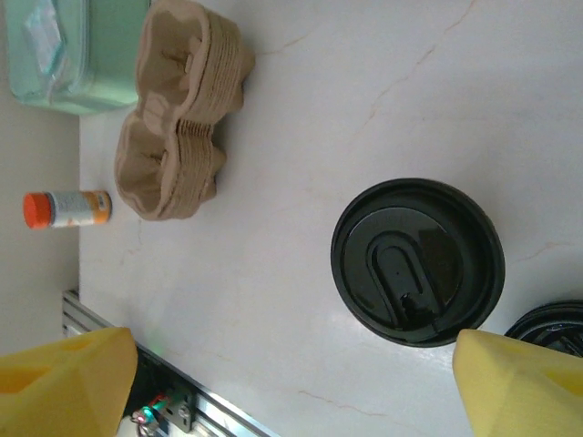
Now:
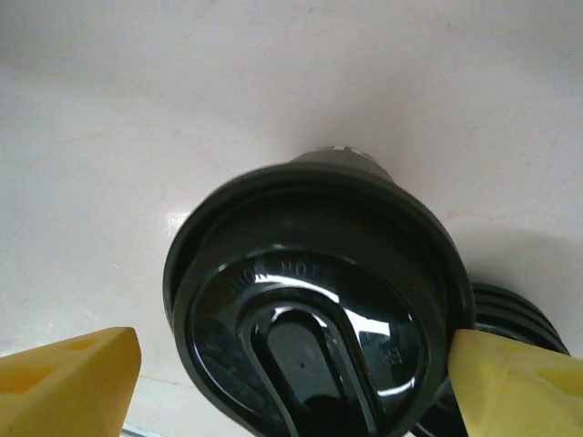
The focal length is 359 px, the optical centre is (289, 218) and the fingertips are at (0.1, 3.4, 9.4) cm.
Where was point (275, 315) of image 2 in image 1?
[383, 247]
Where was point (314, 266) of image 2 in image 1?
[398, 217]
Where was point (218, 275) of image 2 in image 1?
[355, 229]
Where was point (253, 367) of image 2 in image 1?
[373, 279]
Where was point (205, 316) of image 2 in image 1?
[348, 253]
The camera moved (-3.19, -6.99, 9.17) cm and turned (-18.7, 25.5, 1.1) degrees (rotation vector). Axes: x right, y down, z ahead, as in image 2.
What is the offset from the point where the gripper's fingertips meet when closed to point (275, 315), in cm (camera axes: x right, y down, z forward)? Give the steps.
In image 1: (383, 247)
Lens distortion: small
Without the rotation = (383, 247) rotated by (18.7, -25.5, -1.1) degrees = (219, 126)
Parallax in y = 126 - 315 = -189 px
Pixels from centre = 126 - 218 = -92 px
Depth = (focal length · move down - pixels from centre · move ahead) / parallax = (359 · (-6.99) - (-92) · 9.17) / (-189) = (-2509.41 - (-843.64)) / (-189) = -1665.77 / (-189) = 8.8 cm
Right of the camera = (x - centre x) · depth / focal length = (275 - 289) · 8.8 / 359 = -0.3 cm
Down from the camera = (y - centre y) · depth / focal length = (315 - 218) · 8.8 / 359 = 2.4 cm
Offset = (right, down, depth) - fingertips = (-0.3, 2.4, 8.8) - (0.1, 3.4, 9.4) = (-0.4, -1.0, -0.6) cm
Between the fingers? maybe
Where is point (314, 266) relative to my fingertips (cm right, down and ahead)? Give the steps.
In image 1: (398, 217)
Lens distortion: small
Without the rotation = (398, 217) rotated by (18.7, -25.5, -1.1) degrees = (233, 95)
Parallax in y = 95 - 266 = -171 px
Pixels from centre = 95 - 218 = -123 px
Depth = (focal length · move down - pixels from centre · move ahead) / parallax = (359 · (-6.99) - (-123) · 9.17) / (-171) = (-2509.41 - (-1127.91)) / (-171) = -1381.5 / (-171) = 8.1 cm
Right of the camera = (x - centre x) · depth / focal length = (314 - 289) · 8.1 / 359 = 0.6 cm
Down from the camera = (y - centre y) · depth / focal length = (266 - 218) · 8.1 / 359 = 1.1 cm
Offset = (right, down, depth) - fingertips = (0.6, 1.1, 8.1) - (0.1, 3.4, 9.4) = (0.5, -2.3, -1.3) cm
Between the fingers? no
